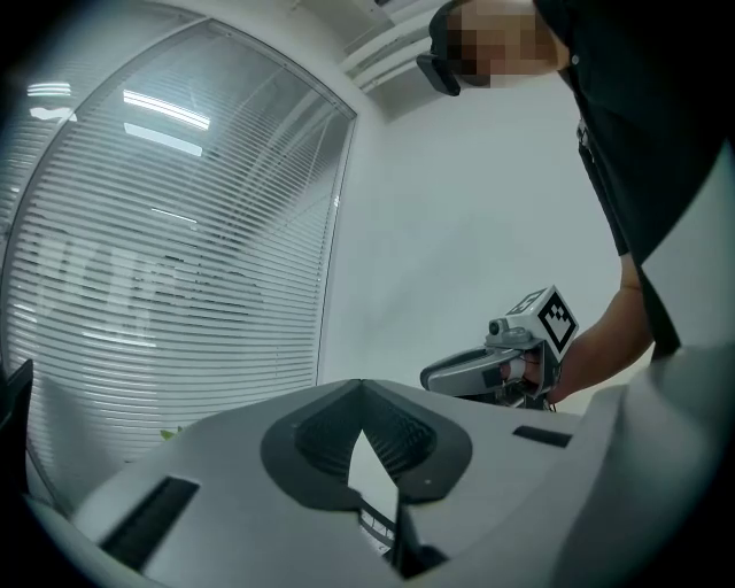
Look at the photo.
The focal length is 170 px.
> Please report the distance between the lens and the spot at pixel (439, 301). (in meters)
0.627 meters from the camera.
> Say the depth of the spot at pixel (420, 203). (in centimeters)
It's about 75.1 centimeters away.
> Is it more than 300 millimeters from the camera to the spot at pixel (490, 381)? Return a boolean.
false
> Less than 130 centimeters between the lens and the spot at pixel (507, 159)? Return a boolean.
true
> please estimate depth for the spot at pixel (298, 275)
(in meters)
It's 0.638 meters away.
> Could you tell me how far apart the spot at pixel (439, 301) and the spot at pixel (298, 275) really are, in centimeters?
Roughly 54.9 centimeters.
